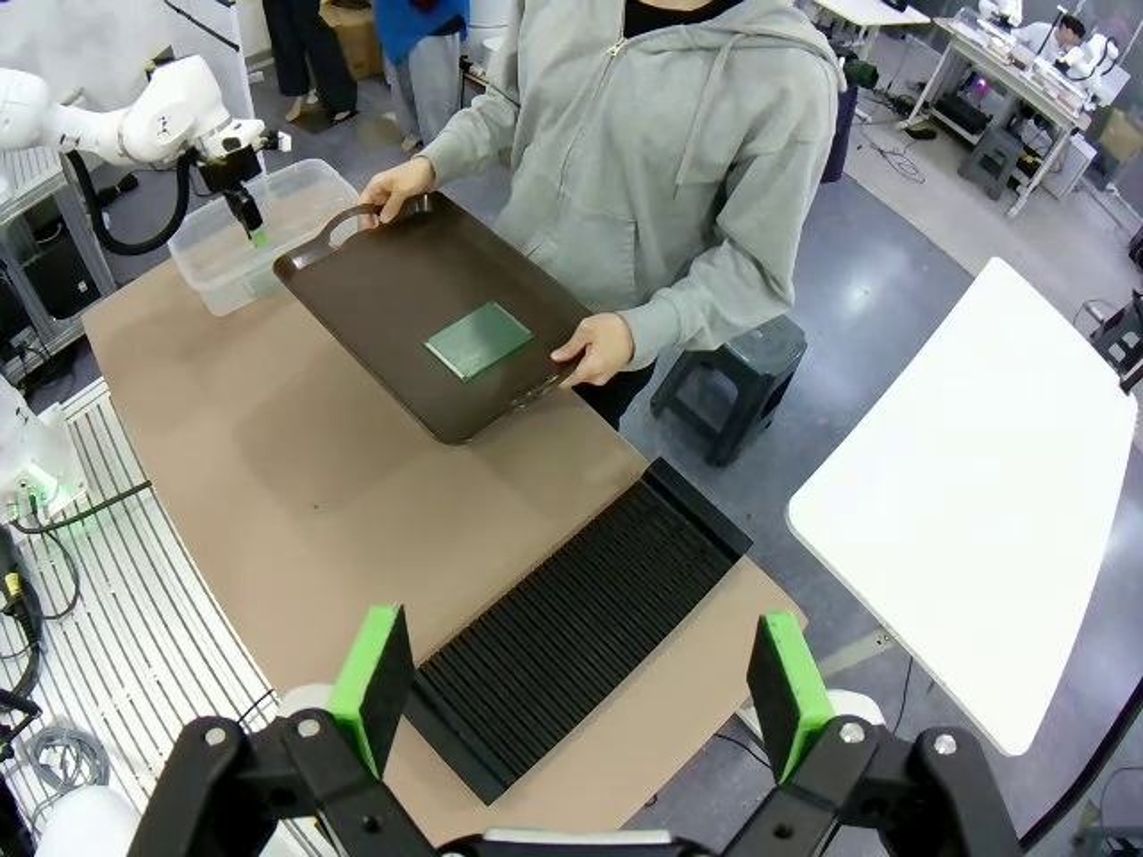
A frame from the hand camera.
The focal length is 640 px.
Question: For a two-finger grasp, how wide is the black rack? I need it in metres. Digits only.
Answer: 0.176

Question: What's the camera depth reading for the black rack? I need it in metres. Digits only.
Answer: 0.777

